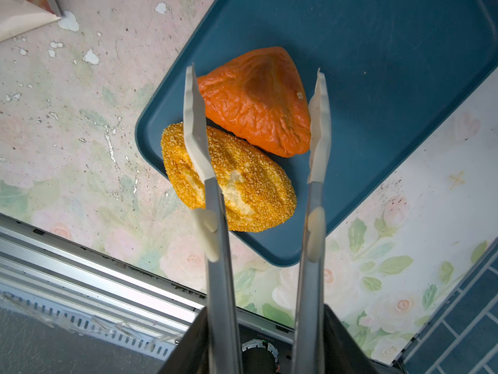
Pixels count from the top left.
Which of the seeded oval loaf seen at column 249, row 194 or the reddish triangle seen at column 259, row 97 survives longer if the picture is cropped upward from its bottom?
[A] the seeded oval loaf [B] the reddish triangle

[B] the reddish triangle

Looking at a transparency of this image from the side where it reads correctly, is the blue tray seen at column 395, row 80 to the left or right?
[A] right [B] left

[A] right

